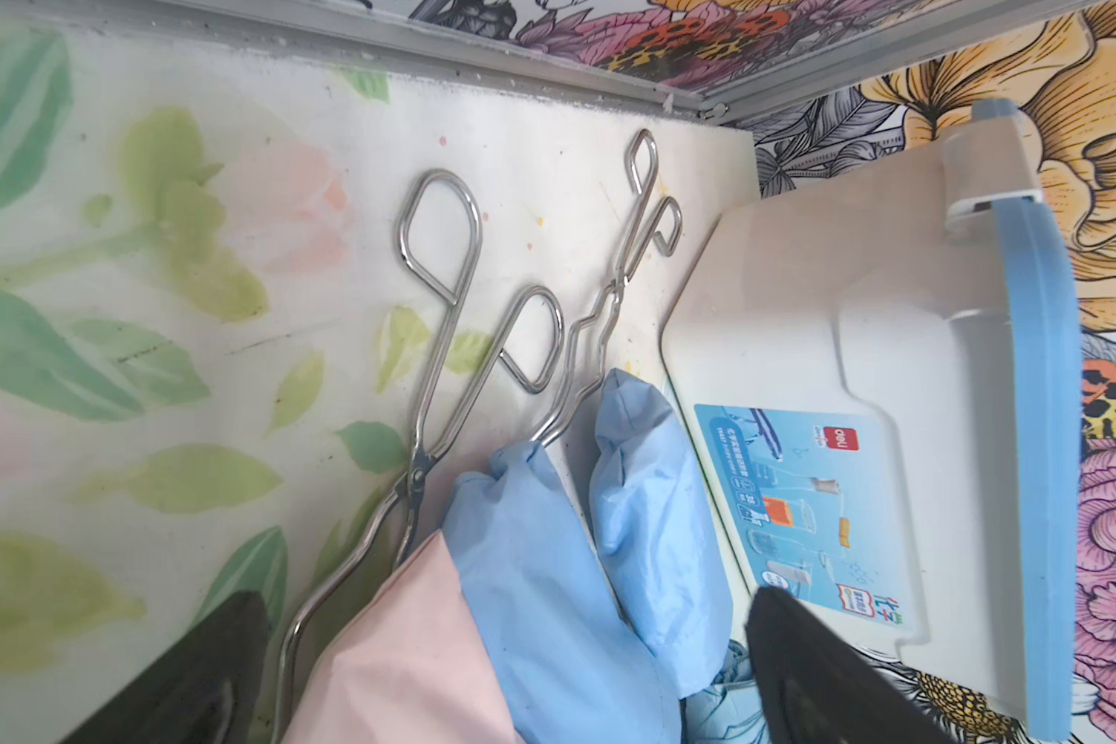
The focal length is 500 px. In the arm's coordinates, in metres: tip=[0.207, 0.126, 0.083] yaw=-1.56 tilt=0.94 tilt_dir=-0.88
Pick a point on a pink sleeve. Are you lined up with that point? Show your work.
Pink sleeve: pixel (385, 677)
Spot straight below the gripper: (317, 530)
Gap right in the image: about 0.000 m
Gap up in the image: about -0.026 m
Image right, in the arm's axes = (cos(yaw), sin(yaw)) = (cos(-1.56), sin(-1.56)) = (0.011, -1.000)
Image up, in the arm's axes = (-sin(yaw), cos(yaw)) = (1.000, 0.011)
Move = gap right * image right + gap up * image up = 0.000 * (0.011, -1.000) + (-0.026) * (1.000, 0.011) = (-0.026, 0.000) m
Target = tip + move = (0.207, 0.126) + (-0.026, 0.000) = (0.181, 0.126) m
Length of the move = sqrt((-0.026)^2 + 0.000^2) = 0.026 m
Lined up (within 0.02 m)? 0.026 >= 0.02, so no
